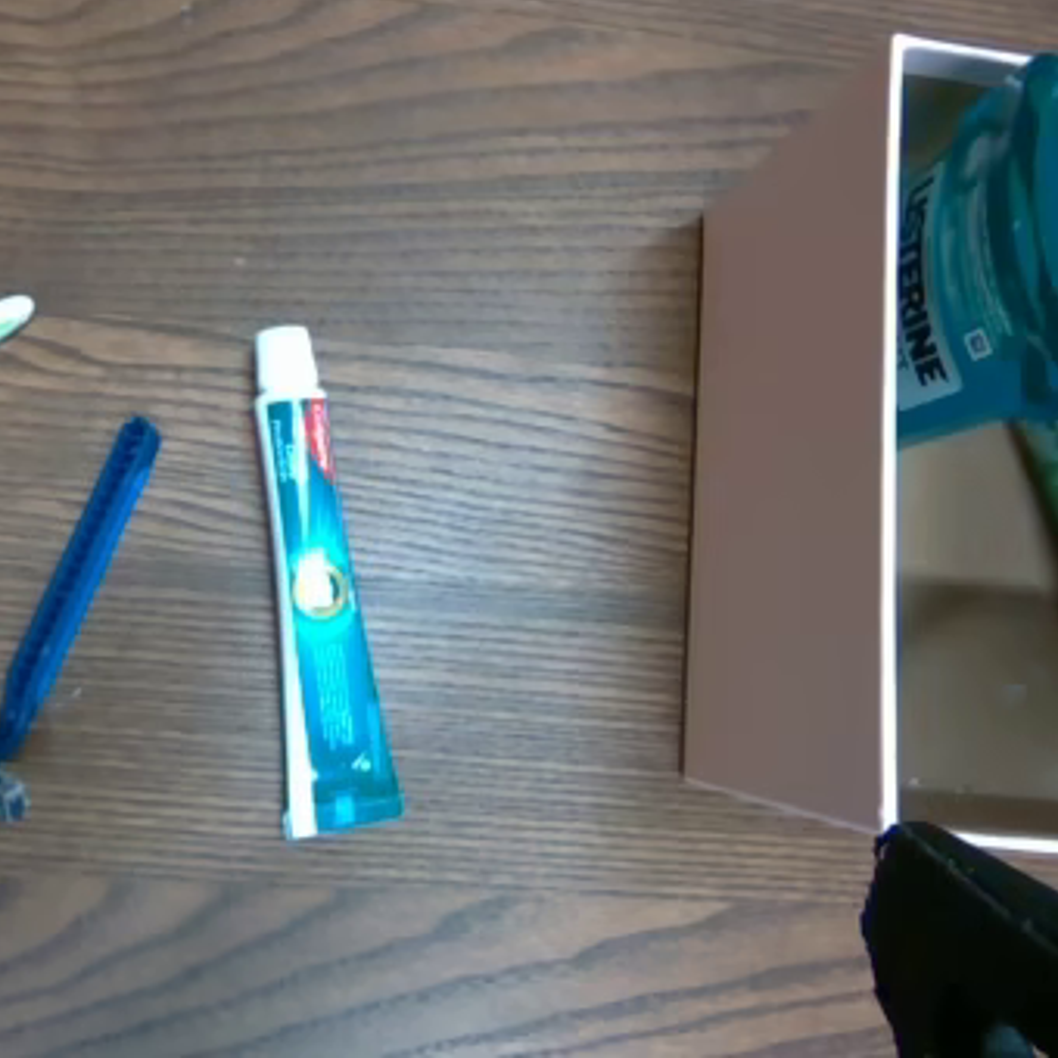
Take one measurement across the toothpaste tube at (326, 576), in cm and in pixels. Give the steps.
Actual size ≈ 13.4 cm
Endpoints: (312, 356), (344, 828)
Size in pixels = √((344 - 312)² + (828 - 356)²) = 473 px
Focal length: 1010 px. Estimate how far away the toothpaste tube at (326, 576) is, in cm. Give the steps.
Depth = focal length · actual size / size in pixels = 1010 · 13.4 / 473 = 28.6 cm
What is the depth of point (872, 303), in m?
0.231
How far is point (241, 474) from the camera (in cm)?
30.3
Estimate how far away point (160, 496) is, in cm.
29.9
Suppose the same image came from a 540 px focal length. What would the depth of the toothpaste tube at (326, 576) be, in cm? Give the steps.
Depth = focal length · actual size / size in pixels = 540 · 13.4 / 473 = 15.3 cm
